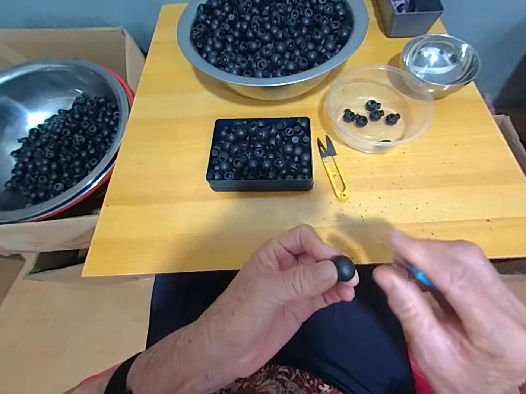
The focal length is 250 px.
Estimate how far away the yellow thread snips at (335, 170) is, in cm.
37.1
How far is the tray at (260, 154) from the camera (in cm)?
37.0
